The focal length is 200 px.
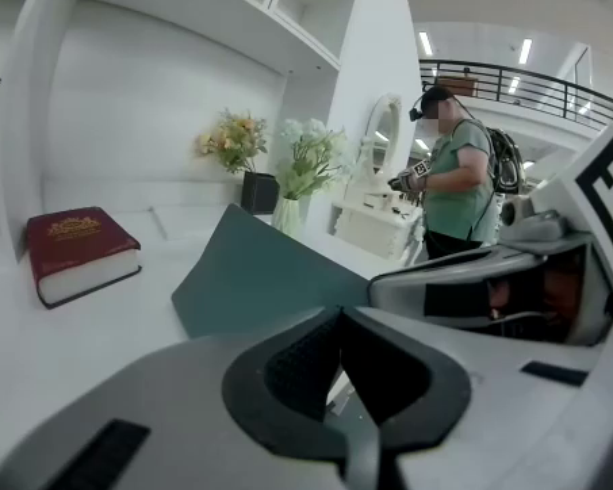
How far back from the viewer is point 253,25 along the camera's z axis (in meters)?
0.31

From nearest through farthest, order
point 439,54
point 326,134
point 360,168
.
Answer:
point 326,134 < point 360,168 < point 439,54

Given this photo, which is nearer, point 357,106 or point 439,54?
point 357,106

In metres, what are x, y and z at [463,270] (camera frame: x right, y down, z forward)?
(0.086, 0.017, 0.096)

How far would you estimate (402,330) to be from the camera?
3.08 inches

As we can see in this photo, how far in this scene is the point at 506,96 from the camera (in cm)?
211.8

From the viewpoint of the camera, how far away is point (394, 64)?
3.552 feet

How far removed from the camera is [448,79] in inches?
107.17

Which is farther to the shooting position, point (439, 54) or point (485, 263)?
point (439, 54)

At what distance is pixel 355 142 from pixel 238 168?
833mm

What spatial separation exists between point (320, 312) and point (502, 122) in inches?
180.70

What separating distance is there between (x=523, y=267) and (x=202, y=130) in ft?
2.34

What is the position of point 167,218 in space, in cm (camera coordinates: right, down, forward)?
(-34.7, -5.4, 47.0)

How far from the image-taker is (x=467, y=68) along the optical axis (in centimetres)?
241.1

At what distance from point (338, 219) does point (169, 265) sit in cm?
100.5

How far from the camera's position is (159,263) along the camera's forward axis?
1.080 ft

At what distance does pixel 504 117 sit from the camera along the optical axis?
7.129ft

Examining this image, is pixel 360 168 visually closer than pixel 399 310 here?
No

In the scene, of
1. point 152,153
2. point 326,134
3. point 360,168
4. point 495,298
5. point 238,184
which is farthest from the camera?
point 360,168

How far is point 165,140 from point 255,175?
0.28 m

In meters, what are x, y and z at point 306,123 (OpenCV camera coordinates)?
(-0.005, -0.205, 0.311)

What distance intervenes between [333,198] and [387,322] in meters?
1.16

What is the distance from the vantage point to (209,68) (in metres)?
0.44
